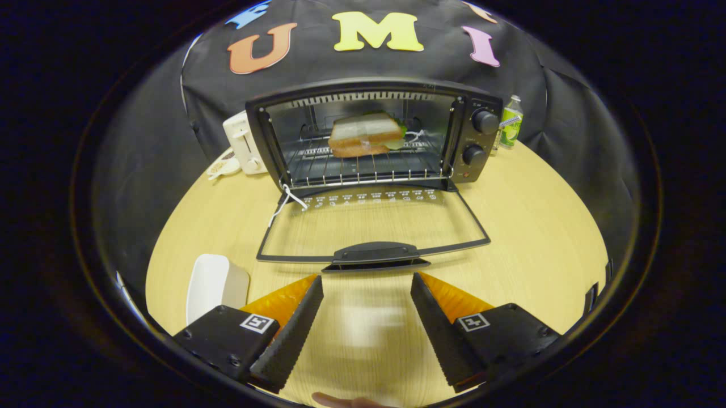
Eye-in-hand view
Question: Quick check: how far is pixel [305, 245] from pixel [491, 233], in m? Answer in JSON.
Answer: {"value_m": 0.252}

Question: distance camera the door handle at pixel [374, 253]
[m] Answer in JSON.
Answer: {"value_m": 0.172}

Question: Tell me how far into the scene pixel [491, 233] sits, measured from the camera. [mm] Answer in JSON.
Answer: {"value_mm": 218}

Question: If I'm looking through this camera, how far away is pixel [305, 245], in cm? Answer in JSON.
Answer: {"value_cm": 21.8}

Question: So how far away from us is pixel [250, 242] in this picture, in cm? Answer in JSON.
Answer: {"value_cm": 22.1}

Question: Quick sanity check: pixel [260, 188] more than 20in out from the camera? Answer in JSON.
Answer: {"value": false}

